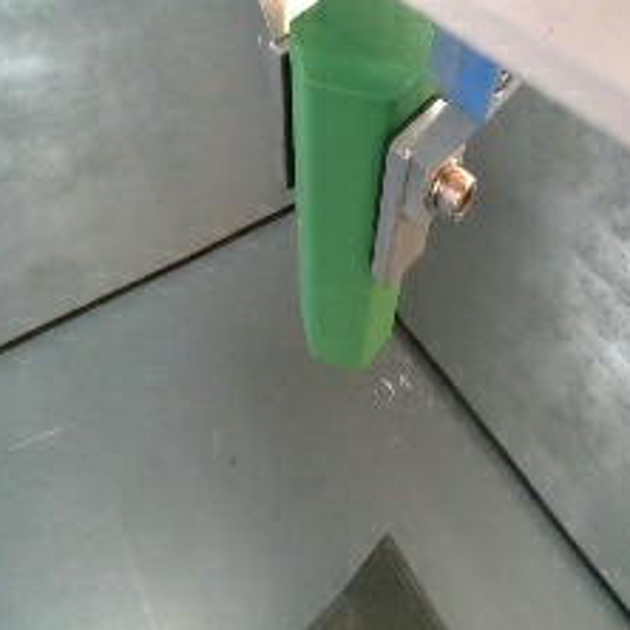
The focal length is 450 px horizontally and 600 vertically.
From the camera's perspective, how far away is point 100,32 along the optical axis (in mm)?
347

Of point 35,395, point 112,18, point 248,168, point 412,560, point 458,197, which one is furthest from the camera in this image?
point 248,168

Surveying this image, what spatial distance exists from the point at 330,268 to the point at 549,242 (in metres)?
0.258

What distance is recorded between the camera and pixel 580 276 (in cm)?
32.4

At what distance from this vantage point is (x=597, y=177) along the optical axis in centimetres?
32.6

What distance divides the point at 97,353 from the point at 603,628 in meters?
0.384

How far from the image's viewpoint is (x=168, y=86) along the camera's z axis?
37.7 centimetres

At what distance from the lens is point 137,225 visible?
0.375 metres

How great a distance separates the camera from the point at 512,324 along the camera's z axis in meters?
0.345

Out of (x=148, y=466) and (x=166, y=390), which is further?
(x=166, y=390)

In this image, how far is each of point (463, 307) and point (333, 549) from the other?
7.01 inches

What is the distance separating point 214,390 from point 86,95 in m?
0.202

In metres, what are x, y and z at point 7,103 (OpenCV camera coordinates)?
(-0.227, -0.117, 0.322)

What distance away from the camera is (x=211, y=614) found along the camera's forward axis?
26.7cm

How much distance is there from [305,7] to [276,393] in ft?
0.820

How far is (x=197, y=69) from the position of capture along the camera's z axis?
1.271 feet

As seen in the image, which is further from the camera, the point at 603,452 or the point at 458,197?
the point at 603,452

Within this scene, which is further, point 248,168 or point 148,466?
point 248,168

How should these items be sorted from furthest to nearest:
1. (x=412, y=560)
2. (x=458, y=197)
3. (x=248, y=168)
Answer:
(x=248, y=168) → (x=412, y=560) → (x=458, y=197)

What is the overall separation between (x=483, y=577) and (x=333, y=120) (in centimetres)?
27.0

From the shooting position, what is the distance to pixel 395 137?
11.3 cm

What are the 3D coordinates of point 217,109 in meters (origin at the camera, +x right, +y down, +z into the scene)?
(-0.089, -0.140, 0.400)

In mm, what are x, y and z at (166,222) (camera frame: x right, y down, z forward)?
(-130, -61, 387)
